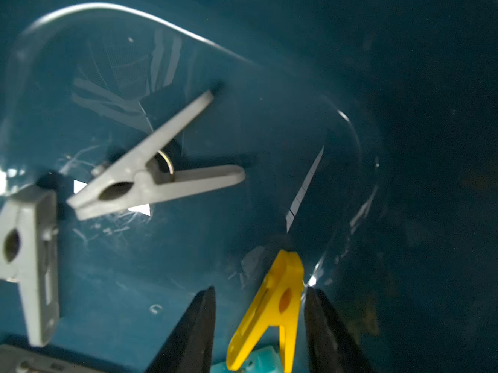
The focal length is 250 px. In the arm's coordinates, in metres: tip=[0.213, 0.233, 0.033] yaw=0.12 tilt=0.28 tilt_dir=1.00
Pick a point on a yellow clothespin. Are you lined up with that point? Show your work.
Yellow clothespin: pixel (274, 305)
Where the gripper would land: (256, 271)
Error right in the image ≈ 0.007 m
Error up in the image ≈ -0.011 m
Image right, in the arm's axes = (cos(yaw), sin(yaw)) = (cos(0.12), sin(0.12)) = (0.993, 0.120)
Image up, in the arm's axes = (-sin(yaw), cos(yaw)) = (-0.120, 0.993)
Move = error right * image right + error up * image up = 0.007 * (0.993, 0.120) + (-0.011) * (-0.120, 0.993) = (0.008, -0.010) m
Goal = tip + move = (0.213, 0.233) + (0.008, -0.010) = (0.221, 0.223) m
Distance to move = sqrt(0.008^2 + (-0.010)^2) = 0.013 m
Lined up (within 0.02 m)? 0.013 < 0.02, so yes
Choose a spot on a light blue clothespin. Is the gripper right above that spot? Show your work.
Light blue clothespin: pixel (252, 367)
Where the gripper would land: (256, 271)
Error right in the image ≈ -0.003 m
Error up in the image ≈ -0.047 m
Image right, in the arm's axes = (cos(yaw), sin(yaw)) = (cos(0.12), sin(0.12)) = (0.993, 0.120)
Image up, in the arm's axes = (-sin(yaw), cos(yaw)) = (-0.120, 0.993)
Move = error right * image right + error up * image up = -0.003 * (0.993, 0.120) + (-0.047) * (-0.120, 0.993) = (0.003, -0.047) m
Goal = tip + move = (0.213, 0.233) + (0.003, -0.047) = (0.216, 0.186) m
Distance to move = sqrt(0.003^2 + (-0.047)^2) = 0.047 m
Lined up (within 0.02 m)? 0.047 >= 0.02, so no
